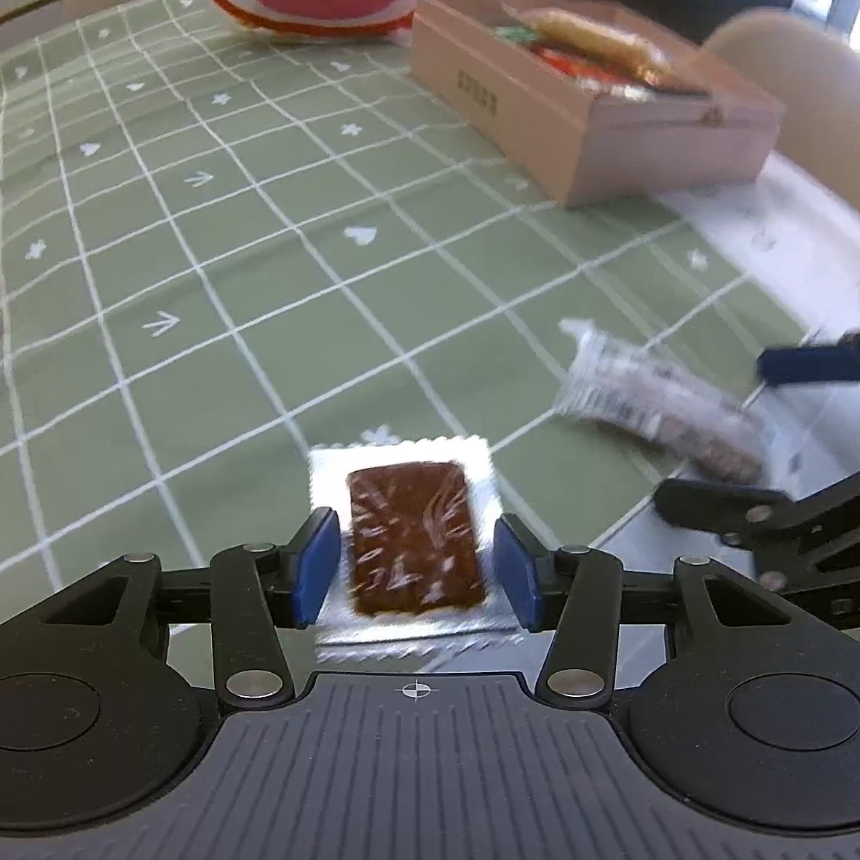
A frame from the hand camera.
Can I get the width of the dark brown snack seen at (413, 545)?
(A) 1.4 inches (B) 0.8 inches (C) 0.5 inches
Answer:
(A)
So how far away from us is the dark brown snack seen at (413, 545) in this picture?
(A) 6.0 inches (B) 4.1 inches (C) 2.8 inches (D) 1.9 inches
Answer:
(A)
